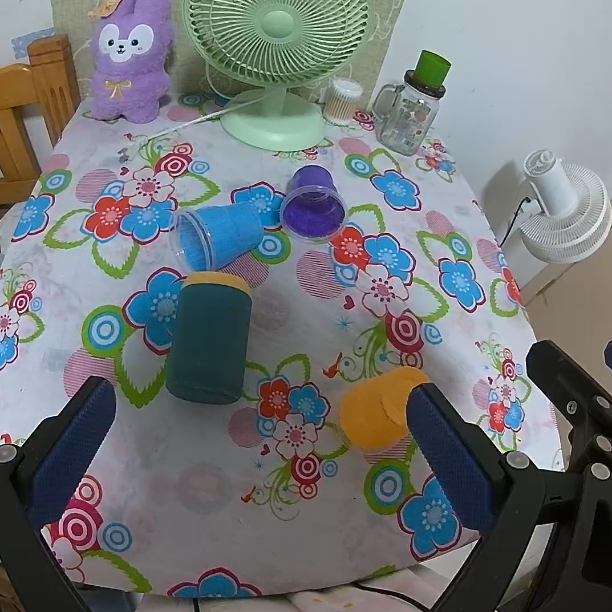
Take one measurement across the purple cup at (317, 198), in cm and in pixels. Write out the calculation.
True size ≈ 9.0 cm
Endpoints: (305, 239), (327, 170)
Size in pixels = √((327 − 305)² + (239 − 170)²) = 72 px
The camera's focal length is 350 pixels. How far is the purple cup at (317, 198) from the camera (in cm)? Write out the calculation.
Distance from the camera = focal length × true size ÷ size in pixels = 350 × 9.0 ÷ 72 = 43.8 cm
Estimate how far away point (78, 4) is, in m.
0.395
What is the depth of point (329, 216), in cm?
41.1
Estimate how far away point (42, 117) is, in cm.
56.7
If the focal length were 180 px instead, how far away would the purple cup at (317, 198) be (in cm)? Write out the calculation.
Distance from the camera = focal length × true size ÷ size in pixels = 180 × 9.0 ÷ 72 = 22.5 cm
